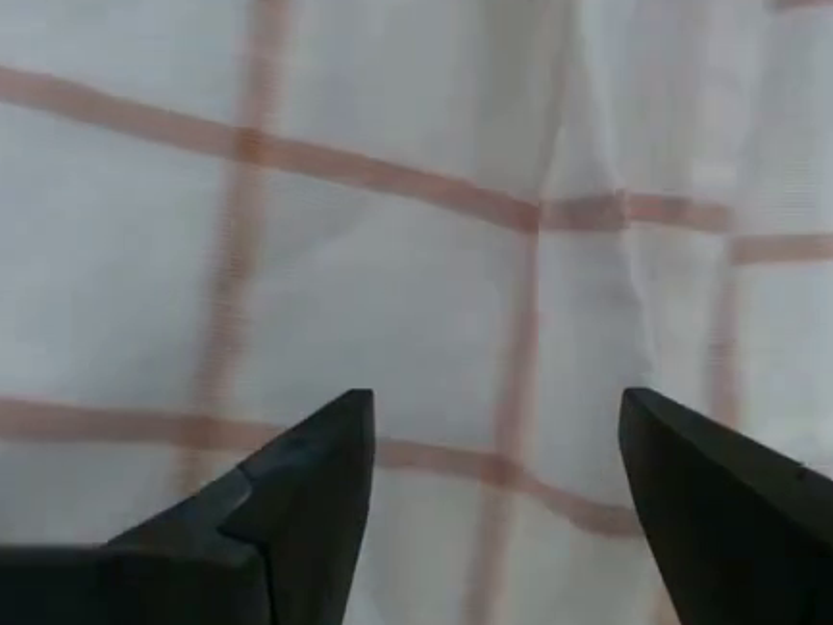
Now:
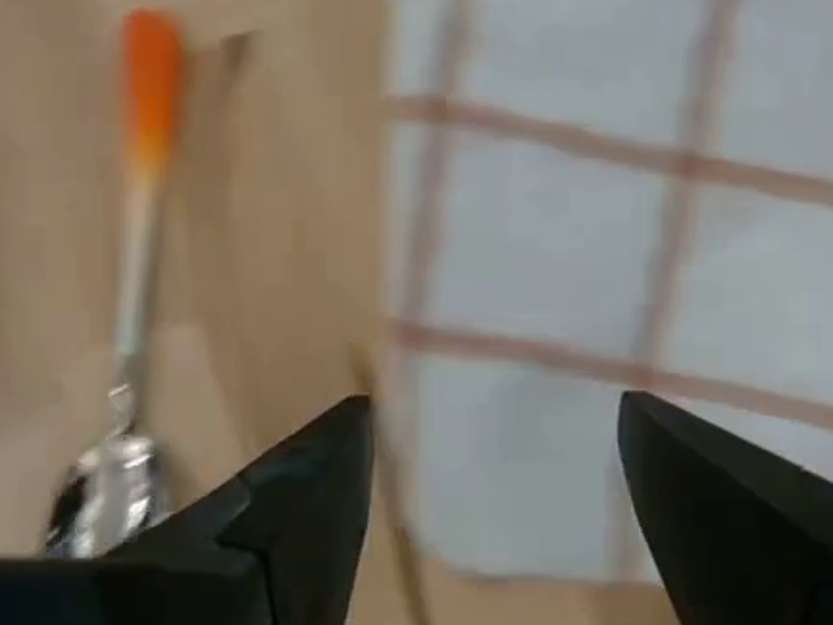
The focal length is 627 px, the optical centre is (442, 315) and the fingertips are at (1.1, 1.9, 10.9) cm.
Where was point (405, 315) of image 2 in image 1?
out of view
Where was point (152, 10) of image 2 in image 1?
out of view
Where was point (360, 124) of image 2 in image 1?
out of view
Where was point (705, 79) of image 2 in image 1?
[264, 32]
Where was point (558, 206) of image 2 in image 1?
[48, 195]
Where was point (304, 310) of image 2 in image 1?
out of view
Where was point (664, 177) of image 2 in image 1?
[218, 161]
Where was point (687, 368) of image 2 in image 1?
[267, 414]
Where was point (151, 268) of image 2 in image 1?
out of view
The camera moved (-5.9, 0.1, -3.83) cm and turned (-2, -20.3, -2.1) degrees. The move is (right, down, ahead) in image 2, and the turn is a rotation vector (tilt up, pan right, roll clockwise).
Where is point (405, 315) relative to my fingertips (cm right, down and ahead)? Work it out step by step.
Match in image 1: out of view, so can't triangulate
Depth by eye ≈ 17.9 cm
Right of the camera = (x - centre x) × depth / focal length = (405 - 442) × 17.9 / 627 = -1.1 cm
Down from the camera = (y - centre y) × depth / focal length = (315 - 315) × 17.9 / 627 = 0.0 cm
From the fingertips = (right, down, depth) - fingertips = (-1.1, 0.0, 17.9) - (1.1, 1.9, 10.9) = (-2.2, -1.9, 7.0) cm
Would closing now pinch that exact spot? no
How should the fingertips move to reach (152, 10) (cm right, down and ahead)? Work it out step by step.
Match in image 1: out of view, so can't triangulate
Depth by eye ≈ 17.3 cm
Right of the camera = (x - centre x) × depth / focal length = (152 - 442) × 17.3 / 627 = -8.0 cm
Down from the camera = (y - centre y) × depth / focal length = (10 - 315) × 17.3 / 627 = -8.4 cm
From the fingertips = (right, down, depth) - fingertips = (-8.0, -8.4, 17.3) - (1.1, 1.9, 10.9) = (-9.1, -10.3, 6.4) cm
Would closing now pinch that exact spot? no
